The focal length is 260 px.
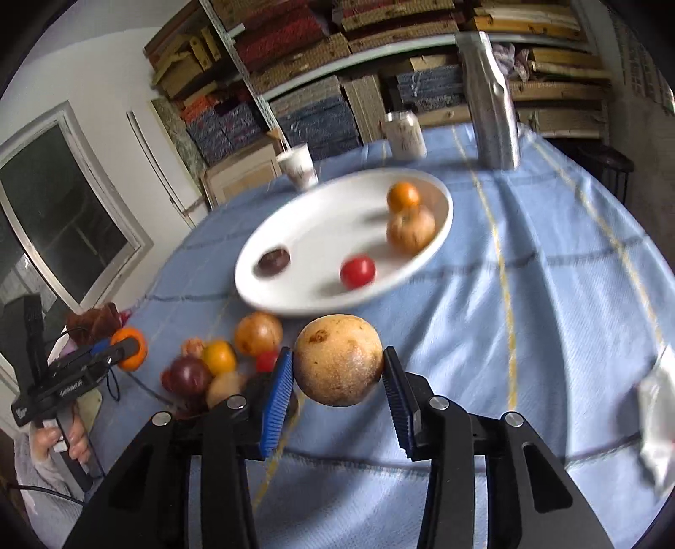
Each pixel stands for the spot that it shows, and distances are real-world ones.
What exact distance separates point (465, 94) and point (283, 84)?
45.78 inches

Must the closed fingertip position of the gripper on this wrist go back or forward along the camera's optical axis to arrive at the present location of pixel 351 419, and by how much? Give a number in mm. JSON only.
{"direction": "forward", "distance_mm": 30}

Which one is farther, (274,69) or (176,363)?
(274,69)

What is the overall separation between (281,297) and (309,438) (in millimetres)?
145

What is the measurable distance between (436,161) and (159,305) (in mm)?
574

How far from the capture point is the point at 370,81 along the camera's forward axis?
3.211ft

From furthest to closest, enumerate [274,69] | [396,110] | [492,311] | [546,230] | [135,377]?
1. [396,110]
2. [274,69]
3. [135,377]
4. [546,230]
5. [492,311]

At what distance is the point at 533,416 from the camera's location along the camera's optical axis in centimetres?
10.6

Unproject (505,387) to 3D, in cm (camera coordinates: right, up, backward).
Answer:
(10.4, -6.2, -13.0)

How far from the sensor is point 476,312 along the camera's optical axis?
6.94 inches

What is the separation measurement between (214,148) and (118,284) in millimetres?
1046

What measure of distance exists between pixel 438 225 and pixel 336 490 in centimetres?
22.1

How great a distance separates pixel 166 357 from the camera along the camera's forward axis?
29.5 centimetres

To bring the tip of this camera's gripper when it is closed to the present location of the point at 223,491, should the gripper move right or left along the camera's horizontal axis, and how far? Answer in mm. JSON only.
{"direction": "left", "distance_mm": 26}

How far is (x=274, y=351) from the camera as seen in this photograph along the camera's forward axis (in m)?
0.205

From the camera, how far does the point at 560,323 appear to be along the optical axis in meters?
0.128

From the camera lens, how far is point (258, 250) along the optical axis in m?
0.332

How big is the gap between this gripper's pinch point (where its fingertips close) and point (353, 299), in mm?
66

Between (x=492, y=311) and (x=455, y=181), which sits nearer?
(x=492, y=311)

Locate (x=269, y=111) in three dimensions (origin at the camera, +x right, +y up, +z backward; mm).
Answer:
(-385, 972, -1160)

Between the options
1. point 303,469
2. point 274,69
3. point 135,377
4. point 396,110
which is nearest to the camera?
point 303,469

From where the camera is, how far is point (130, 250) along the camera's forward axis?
1.145m

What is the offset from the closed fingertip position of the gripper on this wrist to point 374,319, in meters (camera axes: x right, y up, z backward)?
(0.028, 0.010, -0.086)

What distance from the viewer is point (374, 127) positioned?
3.807 ft

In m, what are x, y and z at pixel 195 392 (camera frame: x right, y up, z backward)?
(-0.120, -0.087, -0.181)

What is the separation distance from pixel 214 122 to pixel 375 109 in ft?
3.321

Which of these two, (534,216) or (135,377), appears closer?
(534,216)
